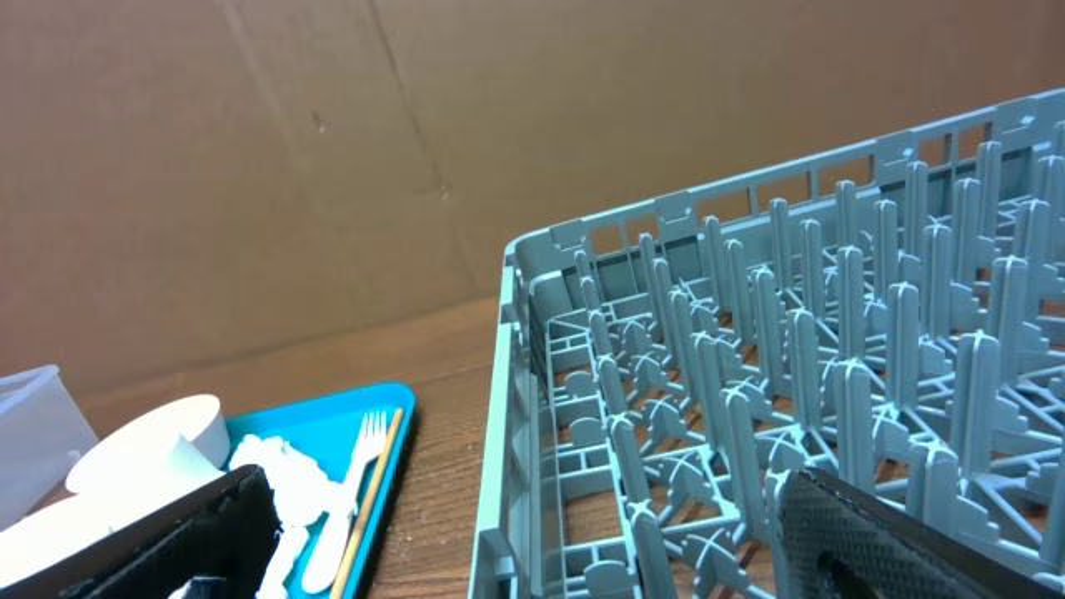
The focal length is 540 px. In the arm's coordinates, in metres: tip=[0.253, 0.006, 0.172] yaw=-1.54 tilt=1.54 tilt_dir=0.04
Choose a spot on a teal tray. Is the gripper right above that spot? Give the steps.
Teal tray: at (317, 423)
Spot straight below the gripper: below the picture
Gap right in the picture ≈ -0.256 m
Gap up in the picture ≈ 0.317 m
Picture right, in the arm's axes = (cos(yaw), sin(yaw)) = (cos(-1.54), sin(-1.54)) = (0.031, -1.000)
Picture up, in the arm's axes = (-sin(yaw), cos(yaw)) = (1.000, 0.031)
Move = gap right × picture right + gap up × picture up = -0.256 × (0.031, -1.000) + 0.317 × (1.000, 0.031) = (0.309, 0.266) m
Goal = tip + move = (0.253, 0.006) + (0.309, 0.266) = (0.562, 0.272) m
Distance to move = √(0.309² + 0.266²) = 0.408 m
Lined up (within 0.02 m)? 0.408 ≥ 0.02, so no
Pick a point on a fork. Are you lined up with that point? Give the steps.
Fork: at (326, 556)
Spot straight below the gripper: below the picture
Gap right in the picture ≈ -0.184 m
Gap up in the picture ≈ 0.158 m
Picture right, in the arm's axes = (cos(yaw), sin(yaw)) = (cos(-1.54), sin(-1.54)) = (0.031, -1.000)
Picture up, in the arm's axes = (-sin(yaw), cos(yaw)) = (1.000, 0.031)
Move = gap right × picture right + gap up × picture up = -0.184 × (0.031, -1.000) + 0.158 × (1.000, 0.031) = (0.152, 0.189) m
Goal = tip + move = (0.253, 0.006) + (0.152, 0.189) = (0.405, 0.195) m
Distance to move = √(0.152² + 0.189²) = 0.243 m
Lined up (within 0.02 m)? 0.243 ≥ 0.02, so no
